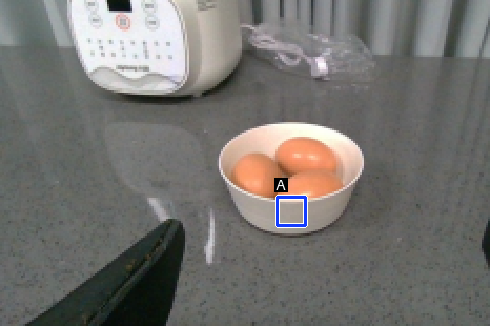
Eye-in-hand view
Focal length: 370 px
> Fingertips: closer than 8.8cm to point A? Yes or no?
no
